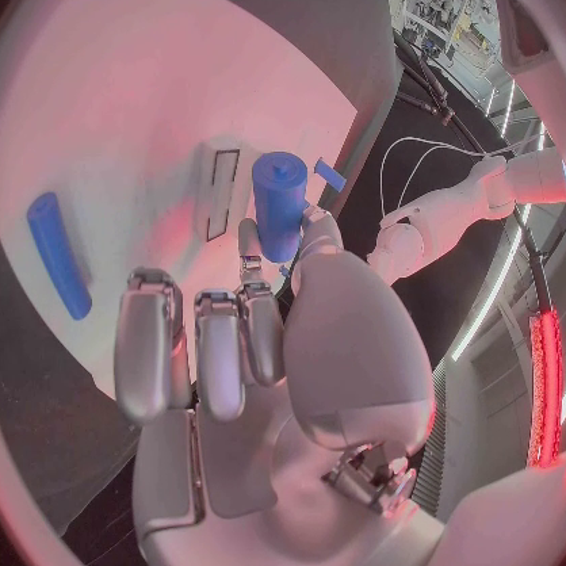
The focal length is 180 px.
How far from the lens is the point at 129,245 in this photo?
8.2 cm

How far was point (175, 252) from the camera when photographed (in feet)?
0.386

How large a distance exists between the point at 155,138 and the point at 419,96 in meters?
0.805

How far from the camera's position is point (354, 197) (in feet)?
2.169

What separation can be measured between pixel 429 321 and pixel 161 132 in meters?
1.132

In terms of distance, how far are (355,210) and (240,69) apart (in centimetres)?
70.1

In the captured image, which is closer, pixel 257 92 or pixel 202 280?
pixel 257 92

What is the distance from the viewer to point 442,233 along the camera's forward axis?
0.902 ft

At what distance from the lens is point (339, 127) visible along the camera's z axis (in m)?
0.225

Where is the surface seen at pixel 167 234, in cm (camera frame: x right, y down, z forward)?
(-7.5, -2.4, 10.3)

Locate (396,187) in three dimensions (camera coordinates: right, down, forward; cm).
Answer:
(42.2, -28.3, 56.9)

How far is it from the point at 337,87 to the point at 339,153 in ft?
0.429

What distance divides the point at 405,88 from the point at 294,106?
683 mm

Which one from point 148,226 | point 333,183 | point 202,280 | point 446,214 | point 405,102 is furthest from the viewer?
point 405,102

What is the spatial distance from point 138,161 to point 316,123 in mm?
179

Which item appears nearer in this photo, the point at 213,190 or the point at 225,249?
the point at 213,190

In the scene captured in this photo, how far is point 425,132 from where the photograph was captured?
0.444 m

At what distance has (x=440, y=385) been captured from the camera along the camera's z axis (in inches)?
53.47

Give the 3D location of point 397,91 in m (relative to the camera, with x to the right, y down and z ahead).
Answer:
(0.410, -0.550, 0.436)

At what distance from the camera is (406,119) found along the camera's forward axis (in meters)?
0.463

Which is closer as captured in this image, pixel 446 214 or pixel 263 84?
pixel 263 84

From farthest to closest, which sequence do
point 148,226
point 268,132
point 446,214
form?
point 446,214, point 268,132, point 148,226

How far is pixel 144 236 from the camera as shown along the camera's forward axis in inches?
3.47
